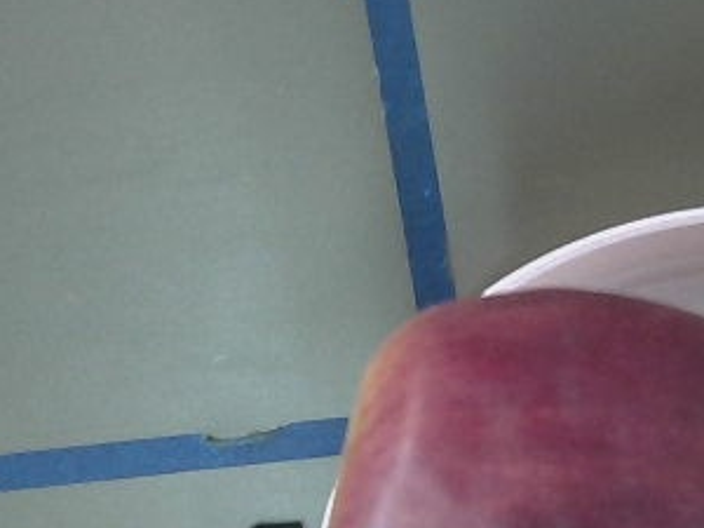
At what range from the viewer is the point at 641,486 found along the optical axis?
0.113m

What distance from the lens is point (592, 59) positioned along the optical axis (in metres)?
0.237

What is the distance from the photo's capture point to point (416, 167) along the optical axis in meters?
0.251

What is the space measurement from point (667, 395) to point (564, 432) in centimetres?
1.3

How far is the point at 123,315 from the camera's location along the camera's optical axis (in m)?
0.275

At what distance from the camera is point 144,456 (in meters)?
0.282

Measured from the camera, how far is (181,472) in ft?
0.924

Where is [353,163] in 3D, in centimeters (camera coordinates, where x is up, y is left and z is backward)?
(2.3, -0.1, -25.4)

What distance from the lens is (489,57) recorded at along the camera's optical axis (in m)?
0.242

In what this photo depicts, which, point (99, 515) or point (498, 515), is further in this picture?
point (99, 515)

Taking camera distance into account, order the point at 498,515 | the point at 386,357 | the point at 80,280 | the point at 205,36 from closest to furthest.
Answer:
the point at 498,515 < the point at 386,357 < the point at 205,36 < the point at 80,280

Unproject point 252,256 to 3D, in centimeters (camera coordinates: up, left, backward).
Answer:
(0.2, 2.3, -26.5)

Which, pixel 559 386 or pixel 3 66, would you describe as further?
pixel 3 66

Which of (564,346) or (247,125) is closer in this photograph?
(564,346)

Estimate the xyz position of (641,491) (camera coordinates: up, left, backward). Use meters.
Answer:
(-0.024, -0.031, -0.113)

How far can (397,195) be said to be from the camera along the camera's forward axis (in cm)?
25.4

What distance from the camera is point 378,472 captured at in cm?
12.3

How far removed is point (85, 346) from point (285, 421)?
2.05 inches

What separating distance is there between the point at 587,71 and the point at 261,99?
74 millimetres

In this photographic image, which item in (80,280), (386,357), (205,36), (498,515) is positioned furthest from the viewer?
(80,280)

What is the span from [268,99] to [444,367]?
140 millimetres

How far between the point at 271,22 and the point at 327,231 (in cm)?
4.8
